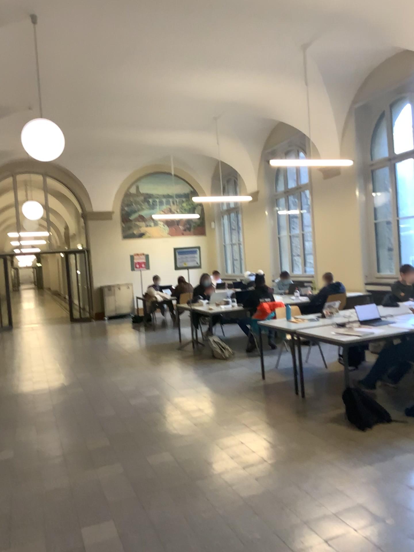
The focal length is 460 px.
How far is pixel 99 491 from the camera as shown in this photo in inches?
122

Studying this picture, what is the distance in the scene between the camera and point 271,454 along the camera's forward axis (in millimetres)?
3480

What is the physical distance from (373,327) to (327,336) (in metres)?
0.49

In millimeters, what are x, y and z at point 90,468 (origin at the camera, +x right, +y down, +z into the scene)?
(-880, 1508, 3479)

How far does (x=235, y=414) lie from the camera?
14.3 ft

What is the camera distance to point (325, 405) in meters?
4.47

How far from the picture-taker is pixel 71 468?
3500 millimetres

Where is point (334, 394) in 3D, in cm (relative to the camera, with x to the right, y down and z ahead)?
(134, 130, 478)

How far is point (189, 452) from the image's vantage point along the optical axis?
142 inches

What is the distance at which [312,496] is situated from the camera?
113 inches

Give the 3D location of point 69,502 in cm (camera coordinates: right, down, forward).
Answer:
(-90, 153, 300)

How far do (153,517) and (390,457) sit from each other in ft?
5.75

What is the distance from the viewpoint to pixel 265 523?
103 inches

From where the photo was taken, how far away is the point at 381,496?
9.23 ft
